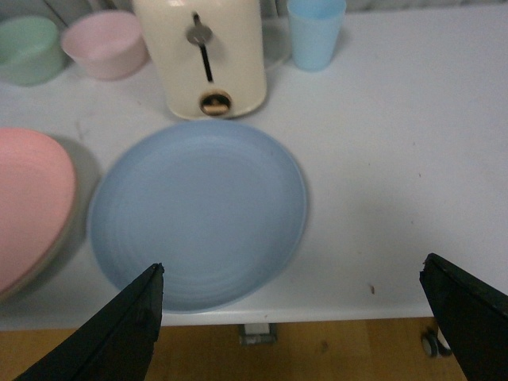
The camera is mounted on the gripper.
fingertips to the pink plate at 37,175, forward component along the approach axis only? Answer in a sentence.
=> That'd be 27.0cm.
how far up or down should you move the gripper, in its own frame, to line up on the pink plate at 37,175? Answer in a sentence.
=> The gripper should go 10.4cm down.
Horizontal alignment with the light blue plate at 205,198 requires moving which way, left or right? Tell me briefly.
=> Left!
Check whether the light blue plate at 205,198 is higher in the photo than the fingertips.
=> Yes.
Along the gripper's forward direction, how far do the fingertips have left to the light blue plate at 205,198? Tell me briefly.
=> 23.4cm from the fingertips.
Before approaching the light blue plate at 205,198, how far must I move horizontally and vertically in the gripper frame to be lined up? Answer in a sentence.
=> You'd move 6.5cm left and 11.6cm down.
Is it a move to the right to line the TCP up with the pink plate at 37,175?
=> no
